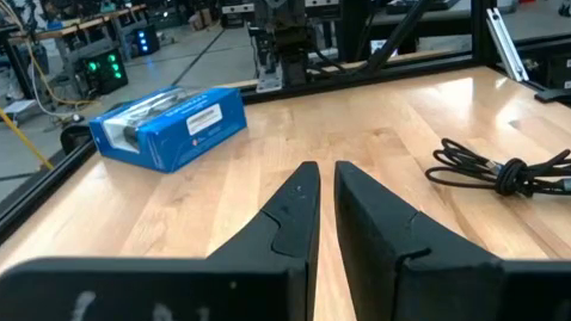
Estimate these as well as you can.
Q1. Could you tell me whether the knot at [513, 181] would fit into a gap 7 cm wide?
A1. yes

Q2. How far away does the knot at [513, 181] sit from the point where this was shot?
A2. 35 cm

